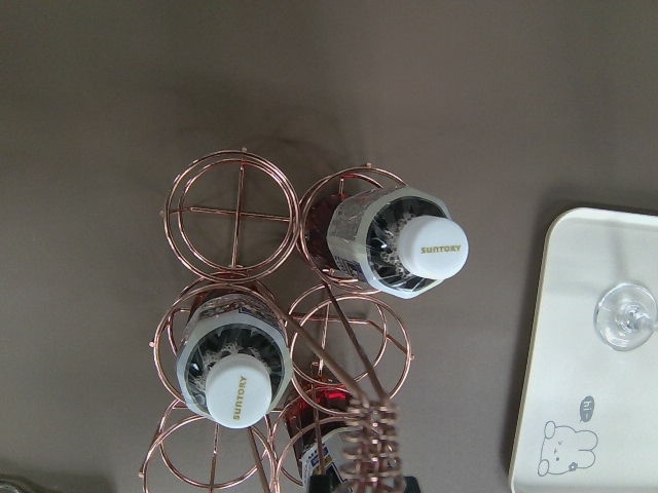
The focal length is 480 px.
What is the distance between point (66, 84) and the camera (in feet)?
1.281

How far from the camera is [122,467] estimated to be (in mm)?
432

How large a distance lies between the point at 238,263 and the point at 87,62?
0.676ft

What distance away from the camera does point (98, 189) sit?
403 millimetres

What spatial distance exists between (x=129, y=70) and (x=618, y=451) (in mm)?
603

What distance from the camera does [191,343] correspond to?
0.849 ft

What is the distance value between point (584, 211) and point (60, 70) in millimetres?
479

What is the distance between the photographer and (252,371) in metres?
0.221

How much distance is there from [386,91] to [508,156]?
0.131 meters

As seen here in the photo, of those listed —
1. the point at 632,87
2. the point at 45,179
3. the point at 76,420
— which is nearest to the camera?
the point at 45,179

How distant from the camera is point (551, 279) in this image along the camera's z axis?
0.468 m

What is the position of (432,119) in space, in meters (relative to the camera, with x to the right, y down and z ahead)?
(0.094, -0.118, 0.436)

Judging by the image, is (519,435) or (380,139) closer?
(380,139)

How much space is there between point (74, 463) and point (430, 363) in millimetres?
337

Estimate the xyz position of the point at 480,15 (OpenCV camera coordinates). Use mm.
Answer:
(137, -211, 432)

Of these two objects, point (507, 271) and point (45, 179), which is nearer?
point (45, 179)

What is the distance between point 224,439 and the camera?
44.3cm

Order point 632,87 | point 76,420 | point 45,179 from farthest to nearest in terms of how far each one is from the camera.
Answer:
point 632,87
point 76,420
point 45,179

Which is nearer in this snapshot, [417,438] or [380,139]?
[380,139]

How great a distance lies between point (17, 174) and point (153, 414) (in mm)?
236

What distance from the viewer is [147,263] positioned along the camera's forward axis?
415mm

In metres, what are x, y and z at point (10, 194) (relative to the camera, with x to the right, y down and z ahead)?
(-0.263, -0.045, 0.394)

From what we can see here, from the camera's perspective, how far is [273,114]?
0.416 meters
